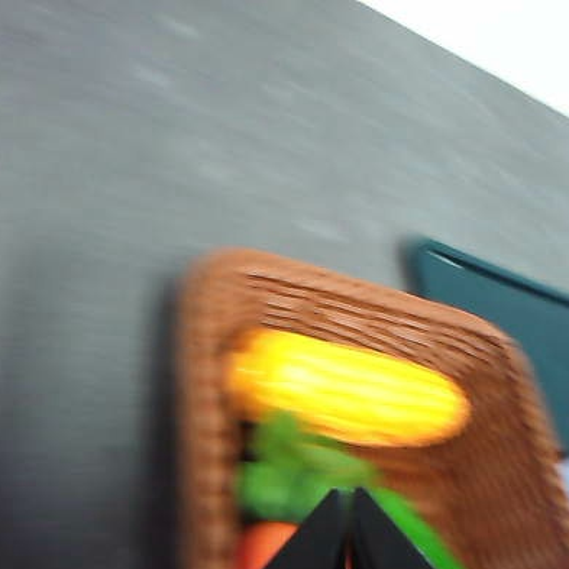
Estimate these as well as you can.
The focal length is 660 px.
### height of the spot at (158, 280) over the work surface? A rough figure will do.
0 centimetres.

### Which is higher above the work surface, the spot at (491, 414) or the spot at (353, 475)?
The spot at (353, 475).

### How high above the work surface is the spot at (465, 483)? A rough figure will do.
2 centimetres.

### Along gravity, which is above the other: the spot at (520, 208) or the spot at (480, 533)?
The spot at (480, 533).

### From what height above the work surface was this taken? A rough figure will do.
26 centimetres.

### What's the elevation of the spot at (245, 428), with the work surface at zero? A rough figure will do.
4 centimetres.

